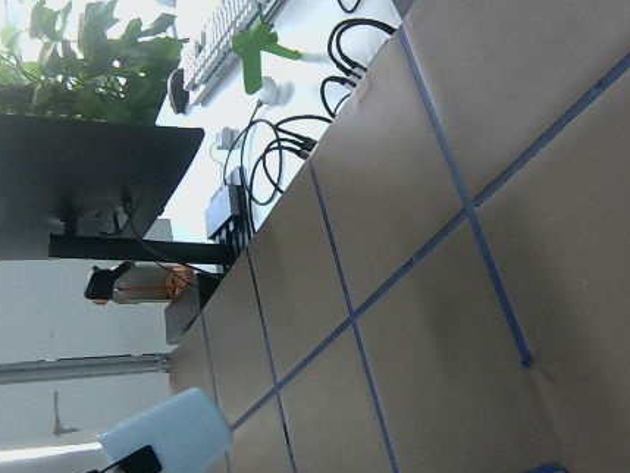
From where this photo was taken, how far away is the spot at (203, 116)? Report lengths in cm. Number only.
151.5

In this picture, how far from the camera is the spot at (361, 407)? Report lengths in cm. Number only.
79.5

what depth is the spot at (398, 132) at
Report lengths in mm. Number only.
743

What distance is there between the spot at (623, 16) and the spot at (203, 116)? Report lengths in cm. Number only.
112.9

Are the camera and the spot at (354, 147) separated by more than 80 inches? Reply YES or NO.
NO

